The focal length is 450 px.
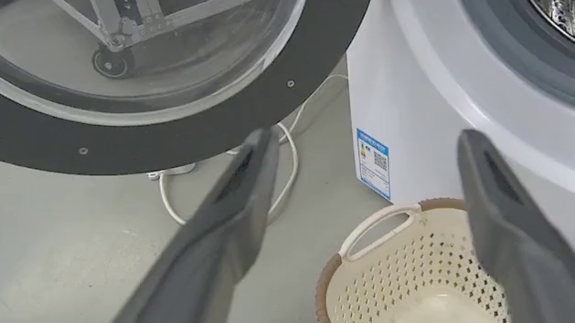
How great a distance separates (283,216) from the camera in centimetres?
76.4

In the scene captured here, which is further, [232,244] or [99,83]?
[99,83]

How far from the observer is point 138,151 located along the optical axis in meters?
0.469

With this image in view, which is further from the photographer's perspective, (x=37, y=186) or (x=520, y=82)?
(x=37, y=186)

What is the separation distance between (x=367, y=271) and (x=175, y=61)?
31.8 cm

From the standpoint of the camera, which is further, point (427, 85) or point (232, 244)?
point (427, 85)

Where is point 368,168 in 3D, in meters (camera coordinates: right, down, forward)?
(0.128, 0.011, 0.705)

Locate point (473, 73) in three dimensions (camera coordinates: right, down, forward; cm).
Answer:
(20.2, -9.5, 46.0)

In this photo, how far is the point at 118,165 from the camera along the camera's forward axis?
472 millimetres

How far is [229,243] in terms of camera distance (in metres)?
0.086

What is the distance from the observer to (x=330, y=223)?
0.738 metres

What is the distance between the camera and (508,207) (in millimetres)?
80

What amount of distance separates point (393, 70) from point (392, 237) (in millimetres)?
204

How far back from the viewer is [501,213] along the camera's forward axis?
80 mm

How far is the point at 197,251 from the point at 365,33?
51.5cm

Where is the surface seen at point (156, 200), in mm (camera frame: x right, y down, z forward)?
(-230, 67, 857)

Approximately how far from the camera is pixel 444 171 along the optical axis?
21.73 inches

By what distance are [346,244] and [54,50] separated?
32.7 cm

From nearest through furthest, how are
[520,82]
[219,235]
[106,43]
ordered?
[219,235]
[106,43]
[520,82]

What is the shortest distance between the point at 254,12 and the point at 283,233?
0.439 m

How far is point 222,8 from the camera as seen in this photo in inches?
14.52

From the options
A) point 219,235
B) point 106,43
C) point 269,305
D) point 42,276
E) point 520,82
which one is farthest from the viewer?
point 42,276

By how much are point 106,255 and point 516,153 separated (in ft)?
2.086
